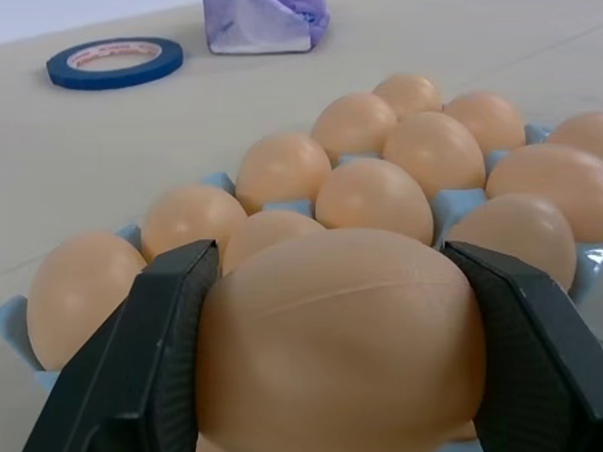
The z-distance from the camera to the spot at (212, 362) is 0.079 metres.
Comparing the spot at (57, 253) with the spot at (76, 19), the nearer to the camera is the spot at (57, 253).
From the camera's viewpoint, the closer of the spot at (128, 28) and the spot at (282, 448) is the spot at (282, 448).
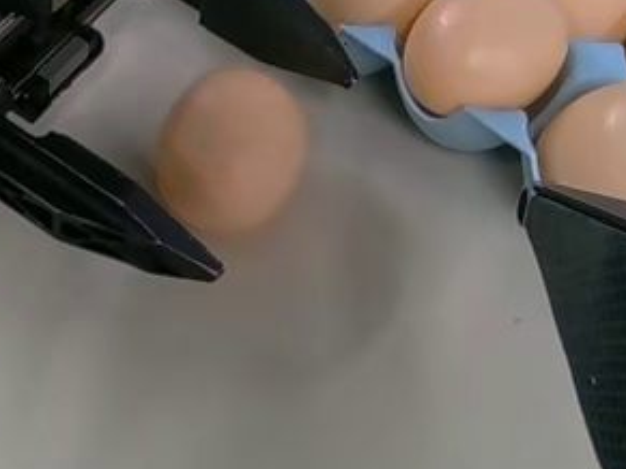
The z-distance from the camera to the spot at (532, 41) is 0.242 metres.
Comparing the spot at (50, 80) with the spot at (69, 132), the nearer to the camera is the spot at (50, 80).
